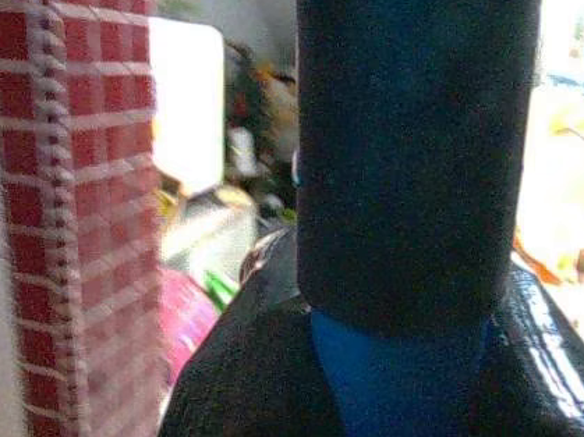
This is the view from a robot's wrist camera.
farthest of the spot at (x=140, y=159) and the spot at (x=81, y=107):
The spot at (x=140, y=159)
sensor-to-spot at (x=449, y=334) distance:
0.058 m
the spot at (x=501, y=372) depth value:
0.061 m
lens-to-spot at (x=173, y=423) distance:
0.061 m
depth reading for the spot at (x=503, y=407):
0.060 m
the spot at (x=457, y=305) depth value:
0.057 m
